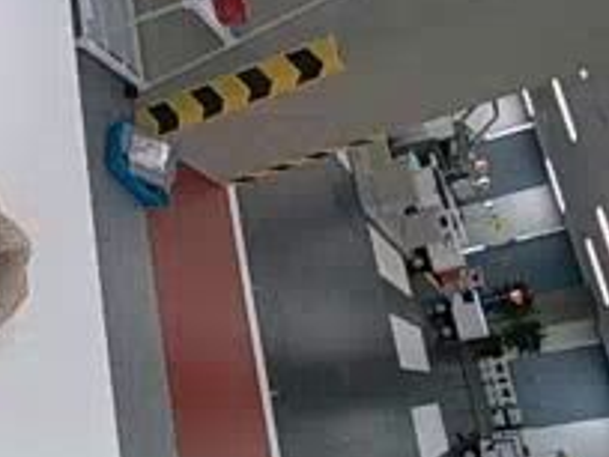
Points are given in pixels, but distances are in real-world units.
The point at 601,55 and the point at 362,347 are ten feet apart.
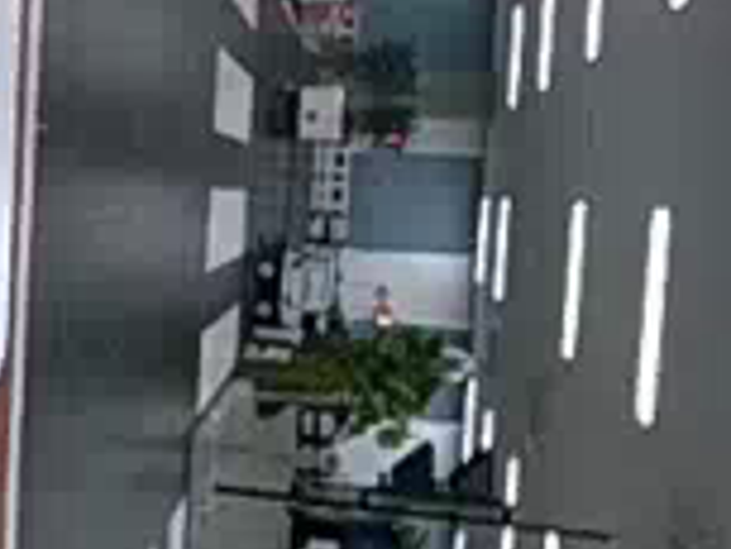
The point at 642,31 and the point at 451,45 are nineteen feet apart.
